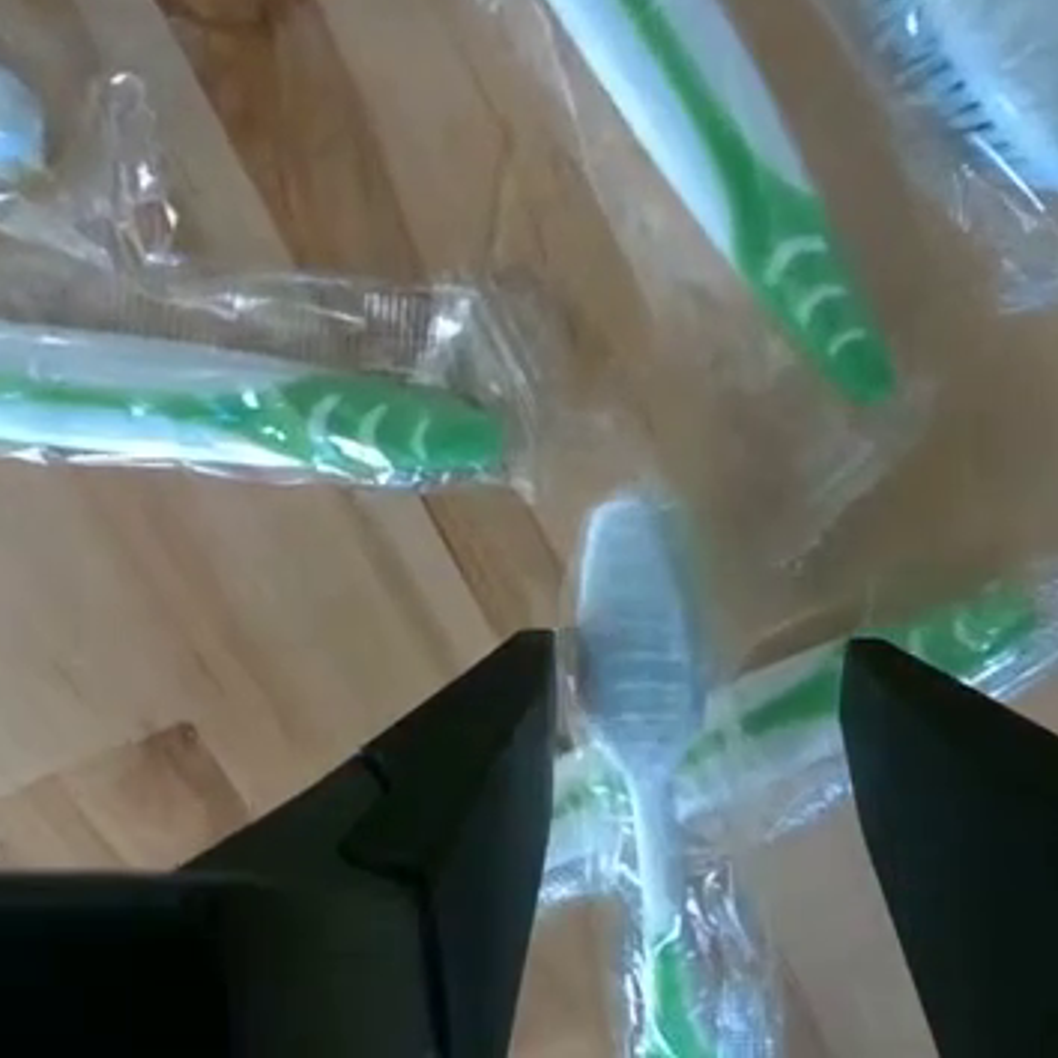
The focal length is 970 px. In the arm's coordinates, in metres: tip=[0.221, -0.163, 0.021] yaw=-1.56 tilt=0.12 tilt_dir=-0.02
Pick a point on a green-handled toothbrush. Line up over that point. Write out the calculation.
Green-handled toothbrush: at (656, 766)
Going straight down, the gripper lands at: (698, 669)
Gap right in the image ≈ -0.005 m
Gap up in the image ≈ -0.013 m
Image right, in the arm's axes = (cos(yaw), sin(yaw)) = (cos(-1.56), sin(-1.56)) = (0.011, -1.000)
Image up, in the arm's axes = (-sin(yaw), cos(yaw)) = (1.000, 0.011)
Move = gap right × image right + gap up × image up = -0.005 × (0.011, -1.000) + (-0.013) × (1.000, 0.011) = (-0.013, 0.005) m
Goal = tip + move = (0.221, -0.163) + (-0.013, 0.005) = (0.208, -0.158) m
Length of the move = √((-0.013)² + 0.005²) = 0.014 m
Lined up to begin with (within 0.02 m)? 0.014 < 0.02, so yes
